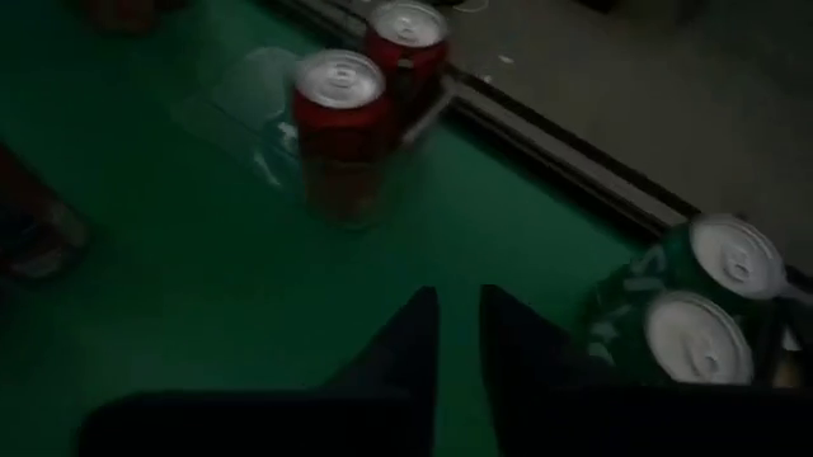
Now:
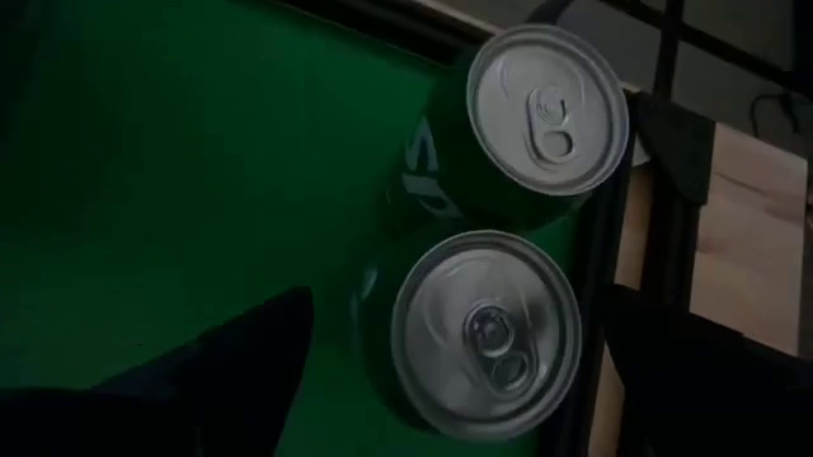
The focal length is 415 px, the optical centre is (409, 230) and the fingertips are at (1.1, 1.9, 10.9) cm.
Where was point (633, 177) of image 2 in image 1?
[785, 360]
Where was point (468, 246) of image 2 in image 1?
[683, 300]
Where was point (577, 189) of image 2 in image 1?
[755, 296]
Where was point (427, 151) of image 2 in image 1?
[657, 262]
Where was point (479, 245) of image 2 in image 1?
[686, 301]
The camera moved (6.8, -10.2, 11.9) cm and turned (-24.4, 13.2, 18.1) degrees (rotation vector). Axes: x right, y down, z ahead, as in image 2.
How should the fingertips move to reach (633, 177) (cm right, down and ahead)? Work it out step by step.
Match in image 1: (785, 360)
Lens distortion: small
With the camera's turn undone = (785, 360) rotated by (24.4, -13.2, -18.1) degrees = (636, 83)
Shift in y = 83 - 177 = -94 px
Pixels from centre = 83 - 230 = -147 px
Depth = (focal length * move down - pixels from centre * move ahead) / shift = (415 * (-10.2) - (-147) * 11.9) / (-94) = (-4233 - (-1749.3)) / (-94) = -2483.7 / (-94) = 26.4 cm
Right of the camera ~ 14.4 cm
Down from the camera ~ -3.5 cm
Offset = (right, down, depth) - fingertips = (14.4, -3.5, 26.4) - (1.1, 1.9, 10.9) = (13.3, -5.4, 15.5) cm
Would closing now pinch that exact spot? no
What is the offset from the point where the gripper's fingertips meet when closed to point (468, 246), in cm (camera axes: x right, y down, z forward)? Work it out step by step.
Match in image 1: (683, 300)
Lens distortion: small
With the camera's turn undone = (683, 300) rotated by (24.4, -13.2, -18.1) degrees = (554, 54)
Shift in y = 54 - 246 = -192 px
Pixels from centre = 54 - 230 = -176 px
Depth = (focal length * move down - pixels from centre * move ahead) / shift = (415 * (-10.2) - (-176) * 11.9) / (-192) = (-4233 - (-2094.4)) / (-192) = -2138.6 / (-192) = 11.1 cm
Right of the camera = (x - centre x) * depth / focal length = (468 - 409) * 11.1 / 415 = 1.6 cm
Down from the camera = (y - centre y) * depth / focal length = (246 - 230) * 11.1 / 415 = 0.4 cm
Offset = (right, down, depth) - fingertips = (1.6, 0.4, 11.1) - (1.1, 1.9, 10.9) = (0.5, -1.5, 0.2) cm
Would closing now pinch that exact spot? maybe
